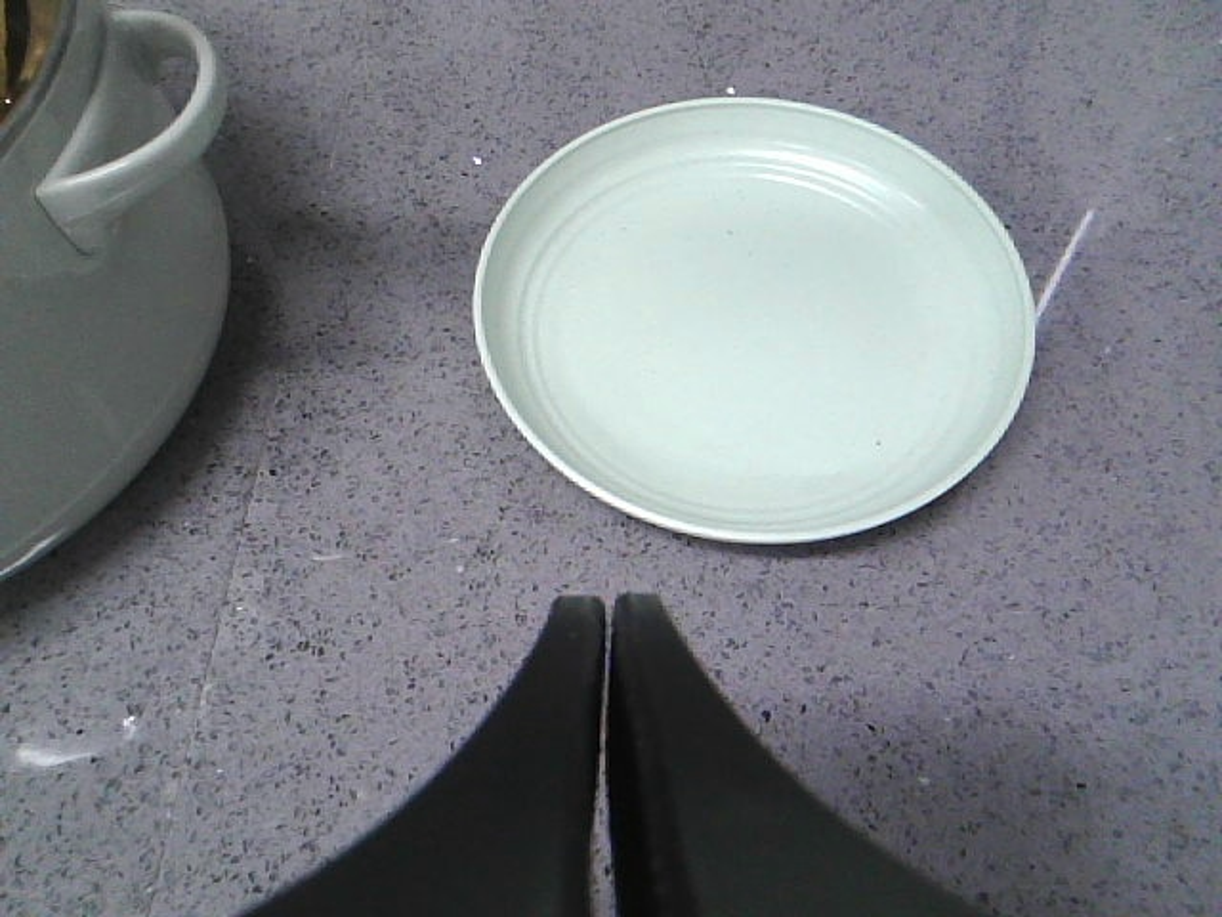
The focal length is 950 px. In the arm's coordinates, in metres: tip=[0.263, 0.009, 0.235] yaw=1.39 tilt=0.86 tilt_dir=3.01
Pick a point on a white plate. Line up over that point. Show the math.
White plate: at (757, 323)
Where the gripper would land: (629, 819)
Gap right in the picture ≈ 0.048 m
Gap up in the picture ≈ 0.175 m
Picture right, in the arm's axes = (cos(yaw), sin(yaw)) = (cos(1.39), sin(1.39)) = (0.180, 0.984)
Picture up, in the arm's axes = (-sin(yaw), cos(yaw)) = (-0.984, 0.180)
Move = gap right × picture right + gap up × picture up = 0.048 × (0.180, 0.984) + 0.175 × (-0.984, 0.180) = (-0.164, 0.079) m
Goal = tip + move = (0.263, 0.009) + (-0.164, 0.079) = (0.099, 0.088) m
Length of the move = √((-0.164)² + 0.079²) = 0.182 m
Lined up to begin with (within 0.02 m)? 0.182 ≥ 0.02, so no
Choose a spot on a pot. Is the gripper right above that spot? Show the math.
Pot: at (111, 220)
Where the gripper would land: (629, 819)
Gap right in the picture ≈ -0.139 m
Gap up in the picture ≈ 0.140 m
Picture right, in the arm's axes = (cos(yaw), sin(yaw)) = (cos(1.39), sin(1.39)) = (0.180, 0.984)
Picture up, in the arm's axes = (-sin(yaw), cos(yaw)) = (-0.984, 0.180)
Move = gap right × picture right + gap up × picture up = -0.139 × (0.180, 0.984) + 0.140 × (-0.984, 0.180) = (-0.163, -0.112) m
Goal = tip + move = (0.263, 0.009) + (-0.163, -0.112) = (0.100, -0.103) m
Length of the move = √((-0.163)² + (-0.112)²) = 0.198 m
Lined up (within 0.02 m)? 0.198 ≥ 0.02, so no
